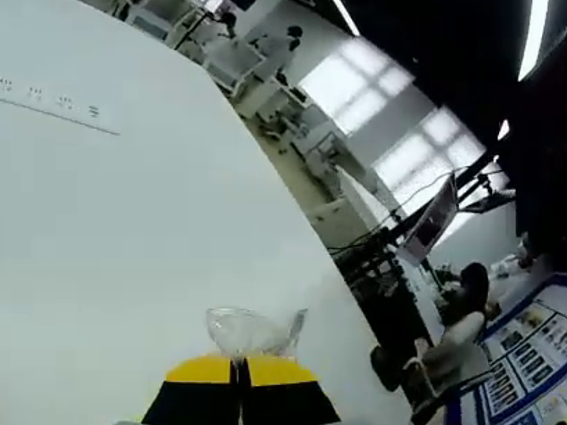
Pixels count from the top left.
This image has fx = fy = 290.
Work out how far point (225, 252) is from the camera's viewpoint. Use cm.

34.4 centimeters

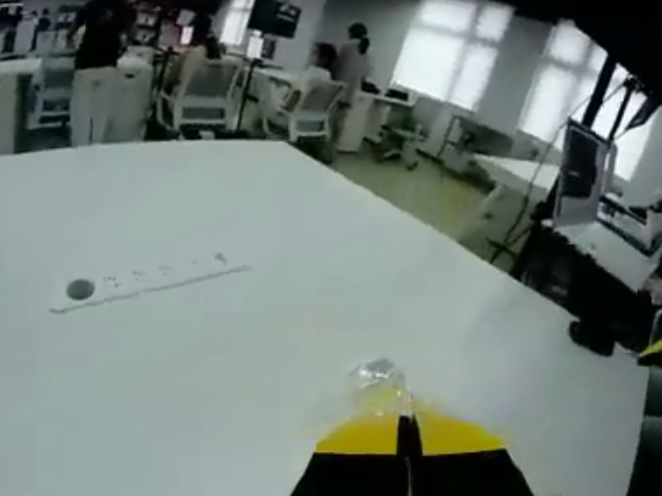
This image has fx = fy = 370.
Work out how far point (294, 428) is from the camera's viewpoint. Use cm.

31.4 centimeters

